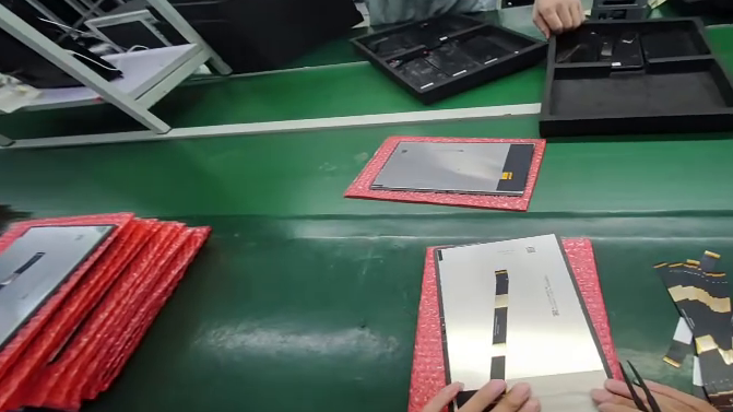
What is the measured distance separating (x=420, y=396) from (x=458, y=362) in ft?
0.171

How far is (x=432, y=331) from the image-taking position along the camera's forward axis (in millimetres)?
331

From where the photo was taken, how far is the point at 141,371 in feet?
1.551

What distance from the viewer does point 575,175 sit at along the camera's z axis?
1.398 feet

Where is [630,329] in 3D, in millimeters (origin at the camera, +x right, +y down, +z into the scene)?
(249, 157, 258)

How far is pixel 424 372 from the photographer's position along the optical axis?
308mm

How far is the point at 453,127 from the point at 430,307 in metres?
0.411

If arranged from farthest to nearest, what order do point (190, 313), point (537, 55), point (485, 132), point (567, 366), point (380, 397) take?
point (537, 55), point (485, 132), point (190, 313), point (380, 397), point (567, 366)

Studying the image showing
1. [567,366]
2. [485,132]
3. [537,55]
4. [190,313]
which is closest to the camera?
[567,366]

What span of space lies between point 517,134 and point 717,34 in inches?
18.95

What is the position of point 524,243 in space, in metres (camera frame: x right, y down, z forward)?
(0.177, 0.054, 0.354)

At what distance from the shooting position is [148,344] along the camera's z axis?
0.501 metres

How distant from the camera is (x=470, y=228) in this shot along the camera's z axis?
16.37 inches

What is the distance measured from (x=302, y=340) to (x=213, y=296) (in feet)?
0.554

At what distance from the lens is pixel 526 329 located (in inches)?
11.45

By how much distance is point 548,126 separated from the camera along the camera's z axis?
1.685 feet

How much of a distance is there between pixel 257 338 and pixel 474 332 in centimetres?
25.9

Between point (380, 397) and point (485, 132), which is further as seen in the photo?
point (485, 132)

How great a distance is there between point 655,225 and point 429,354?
31.8 centimetres

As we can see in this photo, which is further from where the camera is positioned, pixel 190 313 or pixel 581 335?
pixel 190 313

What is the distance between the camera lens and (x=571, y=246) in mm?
329

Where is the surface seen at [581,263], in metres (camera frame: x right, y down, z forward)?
(0.225, 0.079, 0.312)

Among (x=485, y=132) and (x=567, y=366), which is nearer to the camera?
(x=567, y=366)
